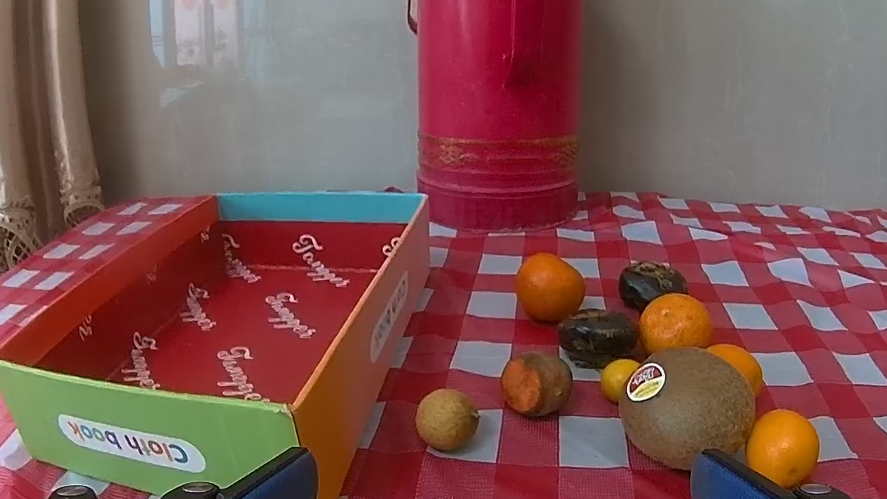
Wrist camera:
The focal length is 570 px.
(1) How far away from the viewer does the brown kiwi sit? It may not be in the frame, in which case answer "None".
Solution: 214 mm
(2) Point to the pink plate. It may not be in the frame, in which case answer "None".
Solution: None
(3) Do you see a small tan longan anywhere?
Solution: yes
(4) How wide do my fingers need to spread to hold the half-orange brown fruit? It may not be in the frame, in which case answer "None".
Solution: 33 mm
